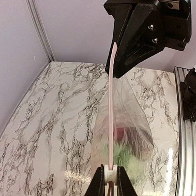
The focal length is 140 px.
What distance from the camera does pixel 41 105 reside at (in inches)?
22.88

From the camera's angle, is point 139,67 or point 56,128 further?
point 139,67

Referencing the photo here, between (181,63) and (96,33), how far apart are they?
17.80 inches

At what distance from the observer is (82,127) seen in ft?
1.59

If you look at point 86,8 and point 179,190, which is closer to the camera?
point 179,190

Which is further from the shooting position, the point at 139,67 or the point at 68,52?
the point at 68,52

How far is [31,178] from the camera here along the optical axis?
1.250ft

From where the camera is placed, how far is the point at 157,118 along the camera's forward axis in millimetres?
461

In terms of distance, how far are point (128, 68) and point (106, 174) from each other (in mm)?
103

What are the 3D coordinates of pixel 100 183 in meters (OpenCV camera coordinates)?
(0.000, 0.049, 0.069)

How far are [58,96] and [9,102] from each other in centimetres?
25.5

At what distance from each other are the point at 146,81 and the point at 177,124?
237 mm

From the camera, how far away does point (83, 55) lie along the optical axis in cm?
74.6

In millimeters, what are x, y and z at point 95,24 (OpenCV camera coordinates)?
(-18, -343, 582)

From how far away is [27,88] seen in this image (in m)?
0.67

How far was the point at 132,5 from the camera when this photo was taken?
0.12 meters

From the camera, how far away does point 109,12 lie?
0.15 m
